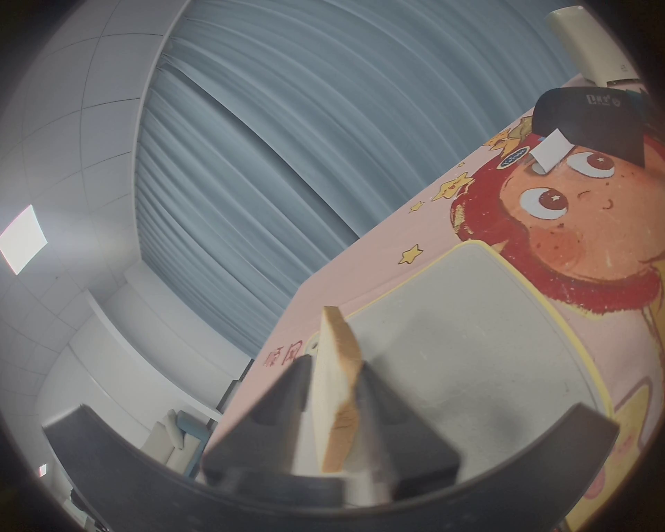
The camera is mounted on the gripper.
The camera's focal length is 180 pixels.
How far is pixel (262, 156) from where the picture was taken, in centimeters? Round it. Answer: 87
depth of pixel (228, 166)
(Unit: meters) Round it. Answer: 0.96
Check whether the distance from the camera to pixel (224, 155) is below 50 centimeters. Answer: No
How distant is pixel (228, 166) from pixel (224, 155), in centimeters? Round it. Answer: 7
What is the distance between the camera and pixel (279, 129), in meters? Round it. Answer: 0.78
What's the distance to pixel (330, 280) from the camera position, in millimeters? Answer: 419
